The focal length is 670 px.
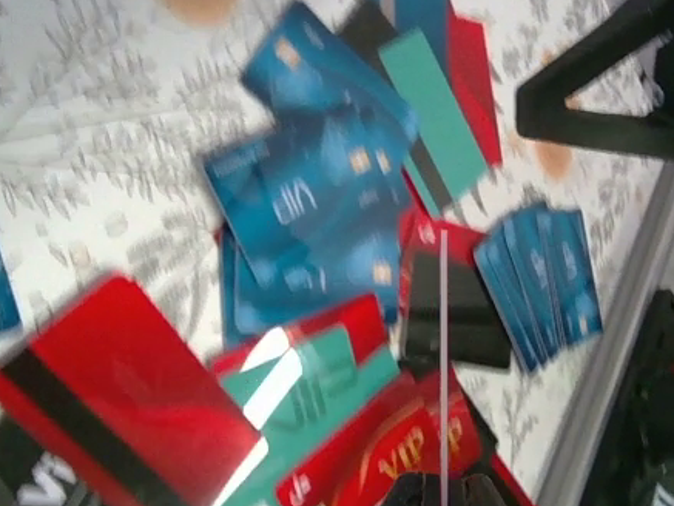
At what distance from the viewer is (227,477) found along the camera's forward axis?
0.258 metres

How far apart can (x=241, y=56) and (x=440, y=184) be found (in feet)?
0.396

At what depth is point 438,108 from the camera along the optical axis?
0.351 meters

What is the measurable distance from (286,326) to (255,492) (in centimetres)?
6.6

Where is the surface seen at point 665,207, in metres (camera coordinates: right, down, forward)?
(0.265, -0.037, 0.508)

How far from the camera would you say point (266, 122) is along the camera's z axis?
11.34 inches

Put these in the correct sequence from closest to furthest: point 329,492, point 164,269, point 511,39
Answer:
point 164,269, point 329,492, point 511,39

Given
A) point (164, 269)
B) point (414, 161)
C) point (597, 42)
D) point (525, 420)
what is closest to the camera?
point (597, 42)

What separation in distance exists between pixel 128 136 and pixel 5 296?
6.9 cm

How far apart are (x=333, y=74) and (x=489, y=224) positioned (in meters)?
0.125

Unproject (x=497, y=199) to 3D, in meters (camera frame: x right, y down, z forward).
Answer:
(0.094, -0.031, 0.380)

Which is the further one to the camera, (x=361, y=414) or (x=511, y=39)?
(x=511, y=39)

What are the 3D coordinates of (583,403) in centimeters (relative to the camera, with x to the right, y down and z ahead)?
(16.2, 9.8, 41.7)

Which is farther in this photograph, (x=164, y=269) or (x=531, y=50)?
(x=531, y=50)

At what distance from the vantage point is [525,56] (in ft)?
1.349

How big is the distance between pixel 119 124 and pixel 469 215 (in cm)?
18.8

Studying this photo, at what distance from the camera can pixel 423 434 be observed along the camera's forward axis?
0.321 metres

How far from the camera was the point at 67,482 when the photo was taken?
0.741ft

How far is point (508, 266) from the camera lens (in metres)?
0.374

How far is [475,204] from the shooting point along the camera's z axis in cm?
36.6

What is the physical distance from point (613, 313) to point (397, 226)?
8.39 inches

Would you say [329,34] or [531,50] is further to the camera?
[531,50]

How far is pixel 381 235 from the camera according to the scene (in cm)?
31.7
